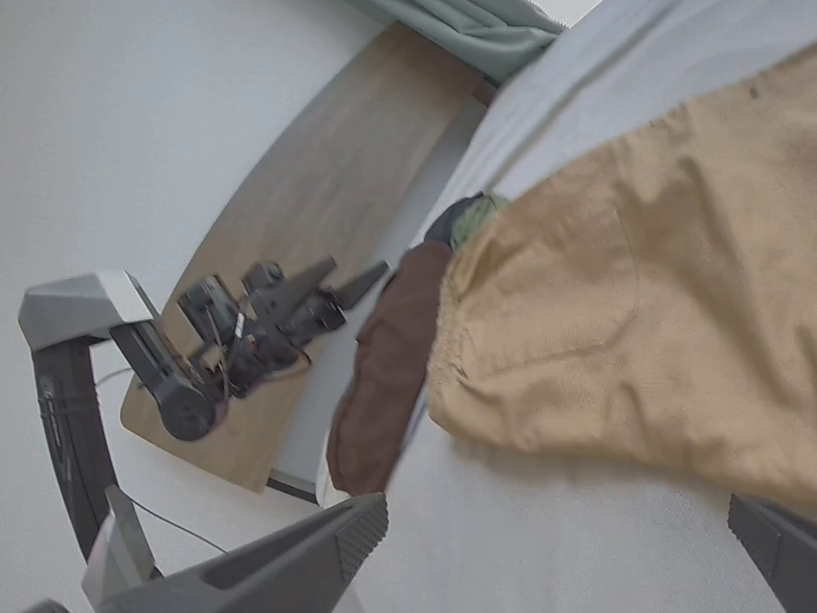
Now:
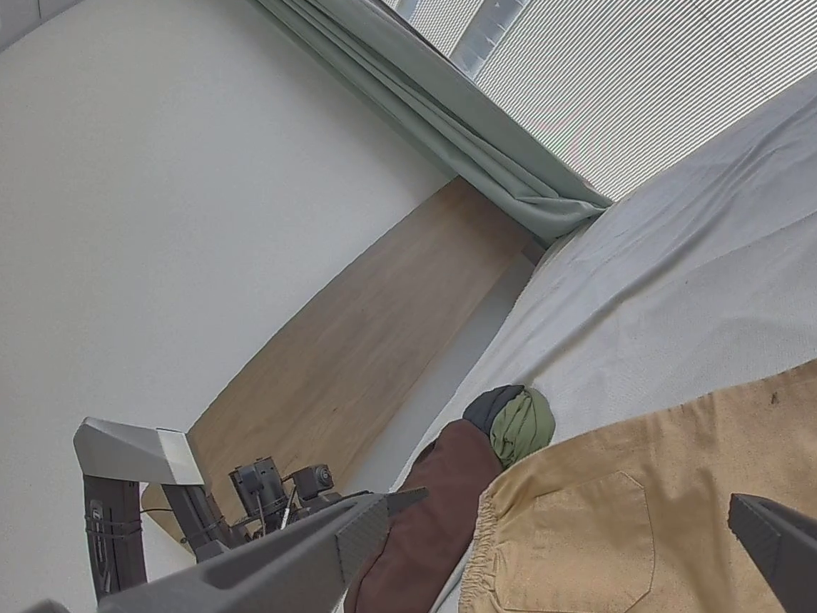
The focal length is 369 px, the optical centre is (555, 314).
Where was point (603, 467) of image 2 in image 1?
[568, 203]
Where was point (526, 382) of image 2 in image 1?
[485, 190]
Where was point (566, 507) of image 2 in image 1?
[532, 263]
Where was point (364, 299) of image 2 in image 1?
[309, 158]
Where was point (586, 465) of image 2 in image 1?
[548, 209]
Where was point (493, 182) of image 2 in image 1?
[434, 19]
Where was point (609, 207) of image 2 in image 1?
[563, 32]
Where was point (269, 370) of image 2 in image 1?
[221, 249]
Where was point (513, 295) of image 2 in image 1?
[469, 137]
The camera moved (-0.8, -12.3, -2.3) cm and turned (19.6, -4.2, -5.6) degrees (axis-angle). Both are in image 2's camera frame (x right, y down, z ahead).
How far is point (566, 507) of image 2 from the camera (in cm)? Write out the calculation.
Same point in image 1: (532, 263)
Lens distortion: too large to triangulate
Depth ≈ 33.2 cm
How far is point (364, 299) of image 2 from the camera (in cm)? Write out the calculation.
Same point in image 1: (309, 158)
Lens distortion: too large to triangulate
Depth ≈ 101.5 cm
